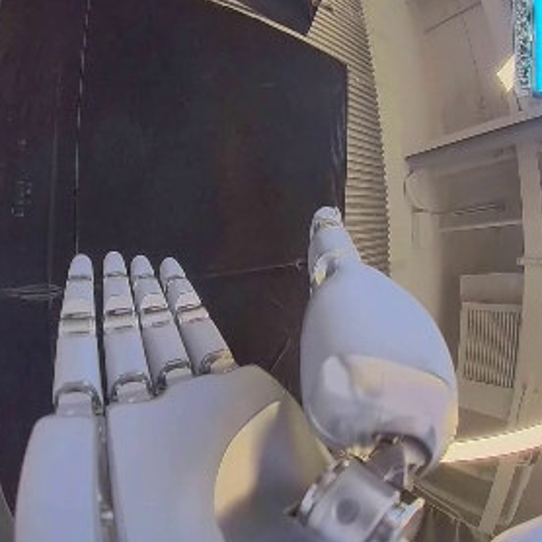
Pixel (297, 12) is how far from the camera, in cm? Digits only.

88.5

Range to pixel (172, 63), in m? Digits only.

0.674

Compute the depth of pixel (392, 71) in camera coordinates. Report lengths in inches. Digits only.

62.9

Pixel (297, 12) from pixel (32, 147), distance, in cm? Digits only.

106.1

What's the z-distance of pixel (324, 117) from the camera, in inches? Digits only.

42.4

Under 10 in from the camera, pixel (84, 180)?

No

